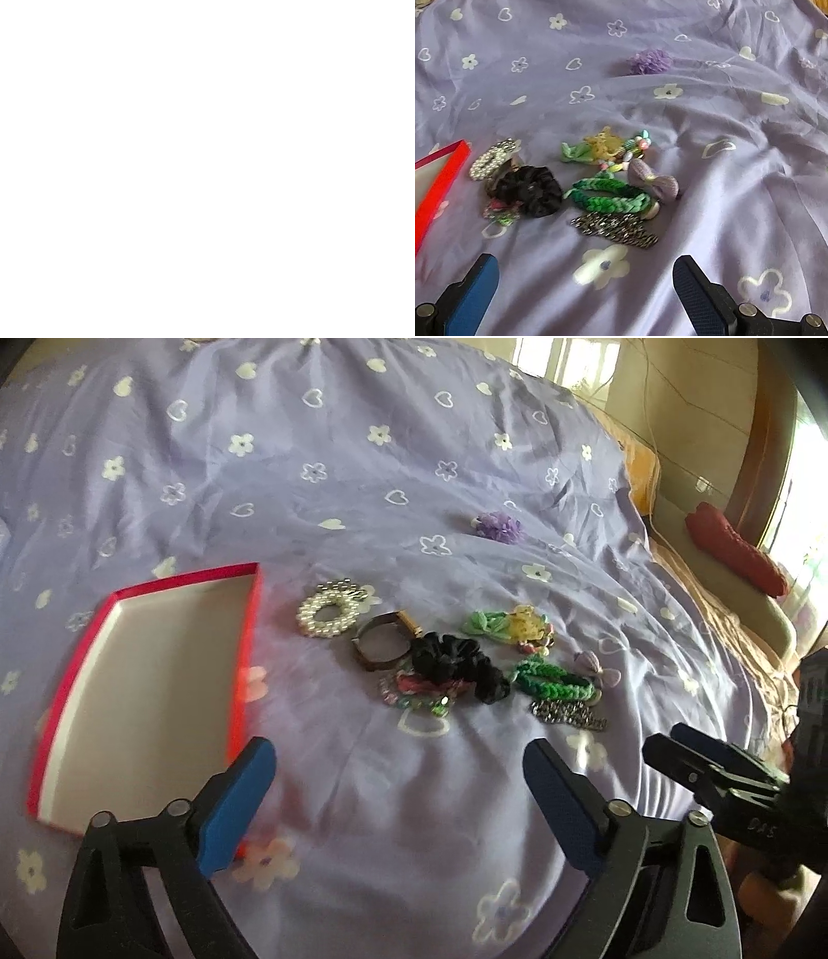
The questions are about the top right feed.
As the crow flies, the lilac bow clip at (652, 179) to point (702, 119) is 13 cm.
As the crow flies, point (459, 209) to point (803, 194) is 38 cm.
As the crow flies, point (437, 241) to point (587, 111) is 27 cm.
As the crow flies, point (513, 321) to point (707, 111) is 29 cm.
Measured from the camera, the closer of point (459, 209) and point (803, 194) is point (803, 194).
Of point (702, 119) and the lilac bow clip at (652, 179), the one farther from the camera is point (702, 119).
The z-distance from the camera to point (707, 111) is 29 cm.
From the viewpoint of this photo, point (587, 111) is 37 cm away.
